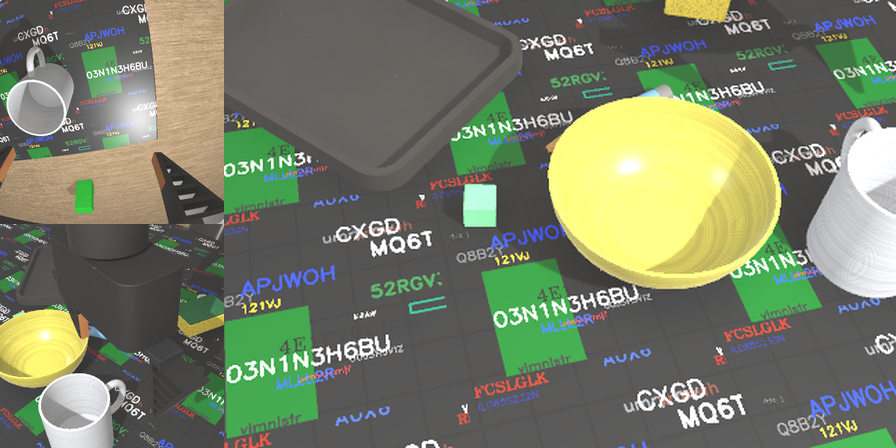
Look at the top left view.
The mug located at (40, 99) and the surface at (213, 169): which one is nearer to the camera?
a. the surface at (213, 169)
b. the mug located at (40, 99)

b

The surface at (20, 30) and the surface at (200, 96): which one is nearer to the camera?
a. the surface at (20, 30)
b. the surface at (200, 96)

a

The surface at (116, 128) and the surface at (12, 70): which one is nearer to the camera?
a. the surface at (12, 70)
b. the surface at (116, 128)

a

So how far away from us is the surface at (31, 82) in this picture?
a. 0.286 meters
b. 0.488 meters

a

